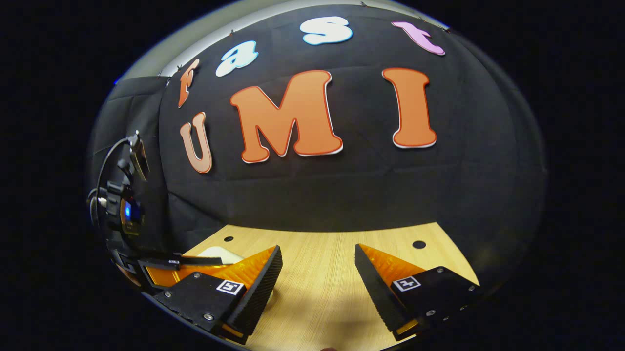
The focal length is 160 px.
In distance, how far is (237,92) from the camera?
1.379ft

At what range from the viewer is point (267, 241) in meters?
0.589

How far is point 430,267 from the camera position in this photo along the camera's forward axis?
29.7 cm

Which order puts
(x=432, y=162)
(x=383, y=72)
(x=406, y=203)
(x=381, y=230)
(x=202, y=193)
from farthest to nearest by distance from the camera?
(x=202, y=193)
(x=381, y=230)
(x=406, y=203)
(x=432, y=162)
(x=383, y=72)

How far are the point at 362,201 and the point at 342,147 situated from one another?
21.3cm

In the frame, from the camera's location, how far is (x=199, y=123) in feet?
1.623

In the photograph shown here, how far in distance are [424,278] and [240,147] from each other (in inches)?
22.95

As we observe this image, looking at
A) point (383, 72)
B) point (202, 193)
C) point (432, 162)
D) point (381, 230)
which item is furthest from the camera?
point (202, 193)

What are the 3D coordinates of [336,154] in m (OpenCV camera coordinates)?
(0.063, -0.086, 0.445)

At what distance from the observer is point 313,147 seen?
0.447m

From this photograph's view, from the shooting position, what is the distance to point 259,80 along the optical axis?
1.293 feet

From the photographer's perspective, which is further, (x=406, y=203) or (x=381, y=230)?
(x=381, y=230)

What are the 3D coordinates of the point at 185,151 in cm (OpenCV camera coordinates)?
(-63.6, -16.2, 57.3)

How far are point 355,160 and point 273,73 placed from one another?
0.414 meters

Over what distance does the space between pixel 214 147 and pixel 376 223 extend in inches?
28.07

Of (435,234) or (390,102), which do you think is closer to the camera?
(390,102)

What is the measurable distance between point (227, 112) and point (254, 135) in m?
0.163

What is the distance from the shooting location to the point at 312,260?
0.464 m

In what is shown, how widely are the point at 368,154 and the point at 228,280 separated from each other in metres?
0.444

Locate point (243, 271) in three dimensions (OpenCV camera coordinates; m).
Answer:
(-0.054, 0.079, 0.092)

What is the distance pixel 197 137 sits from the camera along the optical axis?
1.724 ft

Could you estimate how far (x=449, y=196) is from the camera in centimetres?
42.1

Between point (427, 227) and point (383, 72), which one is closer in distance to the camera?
point (383, 72)
